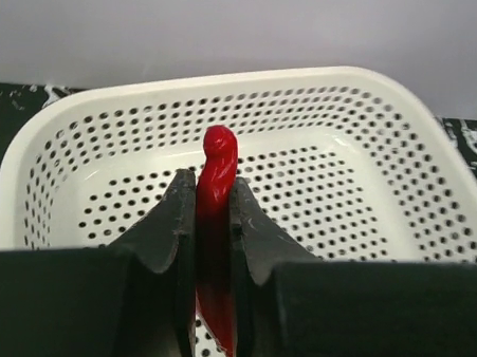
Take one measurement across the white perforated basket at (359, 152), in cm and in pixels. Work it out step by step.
Real size ≈ 35.8 cm
Opposite edges: (9, 148), (474, 176)
Size in pixels = sqrt((474 - 9)^2 + (176 - 148)^2) = 466 px
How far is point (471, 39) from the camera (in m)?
0.386
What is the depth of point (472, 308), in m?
0.032
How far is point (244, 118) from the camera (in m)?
0.377
